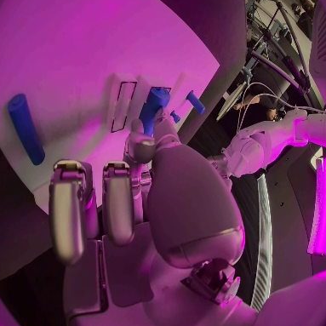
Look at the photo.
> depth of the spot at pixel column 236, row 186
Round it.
181 cm.
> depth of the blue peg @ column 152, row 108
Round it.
12 cm.
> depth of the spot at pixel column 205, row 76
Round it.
22 cm.
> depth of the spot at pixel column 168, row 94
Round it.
12 cm.
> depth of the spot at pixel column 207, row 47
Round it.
15 cm.
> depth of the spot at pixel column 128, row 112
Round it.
12 cm.
